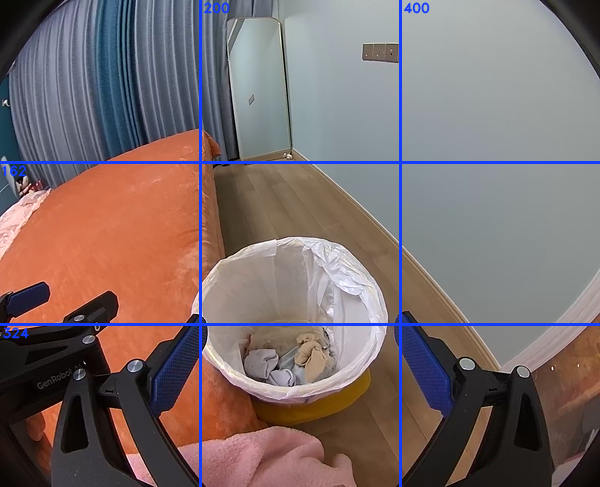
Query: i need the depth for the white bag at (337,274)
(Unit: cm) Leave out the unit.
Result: 36.0
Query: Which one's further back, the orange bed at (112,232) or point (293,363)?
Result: orange bed at (112,232)
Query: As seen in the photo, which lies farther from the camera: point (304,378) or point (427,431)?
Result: point (427,431)
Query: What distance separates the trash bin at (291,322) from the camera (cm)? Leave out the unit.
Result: 48.3
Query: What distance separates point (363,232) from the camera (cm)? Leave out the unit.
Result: 123.0
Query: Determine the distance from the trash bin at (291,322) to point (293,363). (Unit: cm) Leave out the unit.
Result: 9.4
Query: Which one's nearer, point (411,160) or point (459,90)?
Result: point (459,90)
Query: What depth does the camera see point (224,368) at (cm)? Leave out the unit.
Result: 22.4
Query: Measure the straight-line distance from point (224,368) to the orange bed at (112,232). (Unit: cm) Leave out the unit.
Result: 53.3
